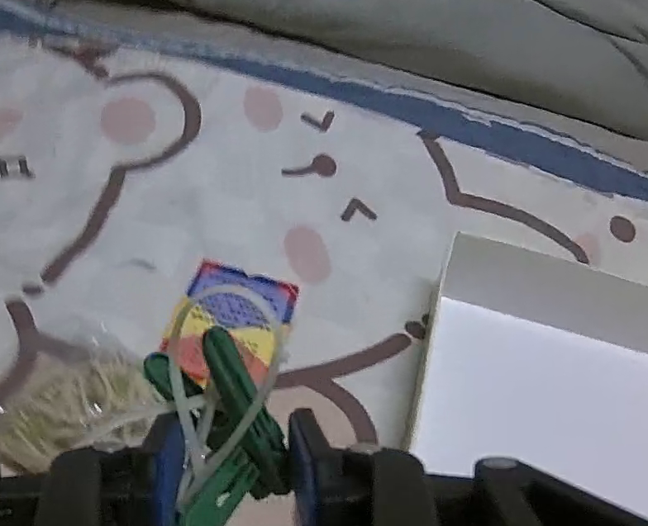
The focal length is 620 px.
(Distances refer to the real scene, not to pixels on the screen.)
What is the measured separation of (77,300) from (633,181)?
1.561 ft

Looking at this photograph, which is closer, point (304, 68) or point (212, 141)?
point (212, 141)

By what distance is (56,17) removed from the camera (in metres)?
0.550

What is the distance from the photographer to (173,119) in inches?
17.11

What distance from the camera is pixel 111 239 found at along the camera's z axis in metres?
0.364

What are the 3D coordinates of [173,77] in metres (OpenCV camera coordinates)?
(-0.116, -0.147, 0.459)

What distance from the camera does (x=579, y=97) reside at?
1.966 feet

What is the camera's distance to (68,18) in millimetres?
559

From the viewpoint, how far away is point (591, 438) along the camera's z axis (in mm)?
319

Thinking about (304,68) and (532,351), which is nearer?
(532,351)

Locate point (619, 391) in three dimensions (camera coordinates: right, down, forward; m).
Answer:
(0.186, 0.078, 0.347)

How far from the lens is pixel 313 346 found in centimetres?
34.1

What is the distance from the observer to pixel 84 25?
0.586m

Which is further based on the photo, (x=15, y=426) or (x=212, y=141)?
(x=212, y=141)

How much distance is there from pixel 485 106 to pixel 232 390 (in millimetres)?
514

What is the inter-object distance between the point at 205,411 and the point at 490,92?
56.7 centimetres

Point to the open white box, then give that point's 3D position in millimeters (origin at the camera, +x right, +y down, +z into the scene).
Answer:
[601, 400], at (170, 81, 339)

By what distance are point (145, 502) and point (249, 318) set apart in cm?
23.1
